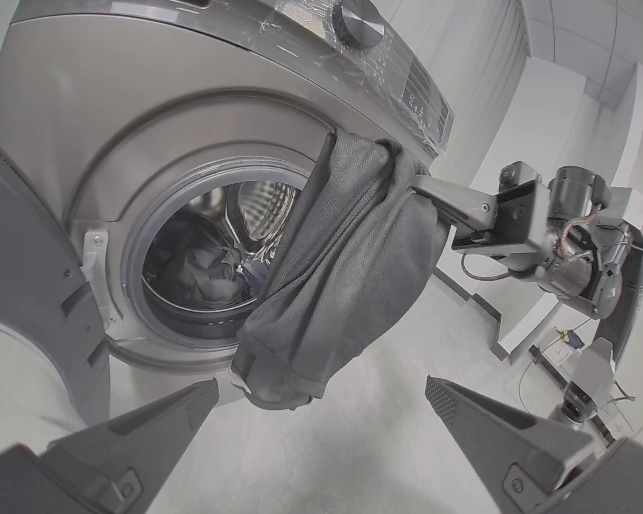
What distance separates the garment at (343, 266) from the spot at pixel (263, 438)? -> 609 millimetres
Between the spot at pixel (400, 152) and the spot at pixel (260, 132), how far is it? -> 139 millimetres
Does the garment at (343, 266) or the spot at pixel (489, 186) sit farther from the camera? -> the spot at pixel (489, 186)
